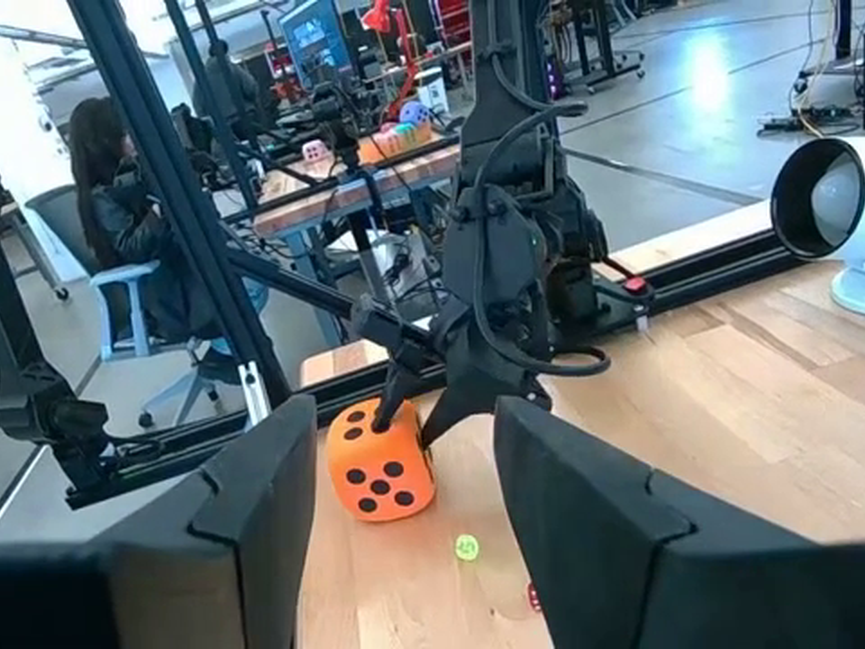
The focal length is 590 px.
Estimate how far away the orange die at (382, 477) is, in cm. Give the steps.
Physical span: about 10.6 cm
Edges: (364, 400), (392, 519)
Span in the image = sqrt((392 - 364)^2 + (519 - 400)^2) = 122 px
Distance = focal length * physical span / span in the image = 590 * 10.6 / 122 = 51.3 cm
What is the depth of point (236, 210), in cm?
204.9
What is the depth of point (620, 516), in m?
0.07
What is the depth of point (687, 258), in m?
0.71
